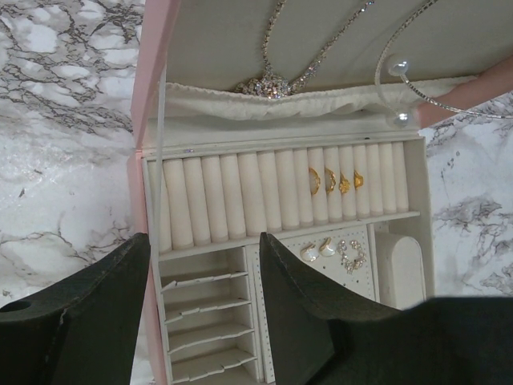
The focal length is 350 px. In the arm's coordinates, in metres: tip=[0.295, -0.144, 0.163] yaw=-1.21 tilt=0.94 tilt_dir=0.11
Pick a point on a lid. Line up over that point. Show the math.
Lid: at (466, 36)
Where the gripper would land: (168, 228)
Error right in the picture ≈ 0.136 m
Error up in the picture ≈ 0.103 m
Picture right, in the arm's axes = (cos(yaw), sin(yaw)) = (cos(-1.21), sin(-1.21)) = (0.353, -0.936)
Picture up, in the arm's axes = (-sin(yaw), cos(yaw)) = (0.936, 0.353)
Move = error right × picture right + error up × picture up = 0.136 × (0.353, -0.936) + 0.103 × (0.936, 0.353) = (0.144, -0.091) m
New position = tip + move = (0.295, -0.144) + (0.144, -0.091) = (0.439, -0.235) m
Distance to move = √(0.144² + (-0.091)²) = 0.170 m
Lined up to begin with (within 0.02 m)? 0.170 ≥ 0.02, so no
